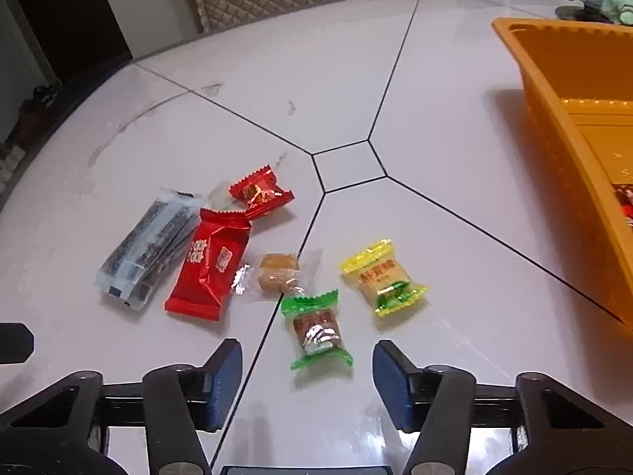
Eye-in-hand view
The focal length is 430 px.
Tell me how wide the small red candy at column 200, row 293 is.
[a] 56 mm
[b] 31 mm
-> b
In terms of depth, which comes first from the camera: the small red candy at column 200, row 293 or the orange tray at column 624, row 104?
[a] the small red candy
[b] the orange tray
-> a
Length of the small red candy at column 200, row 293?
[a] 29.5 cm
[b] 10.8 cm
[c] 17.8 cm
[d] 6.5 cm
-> d
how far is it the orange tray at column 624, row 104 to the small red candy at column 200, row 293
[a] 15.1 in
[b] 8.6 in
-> a
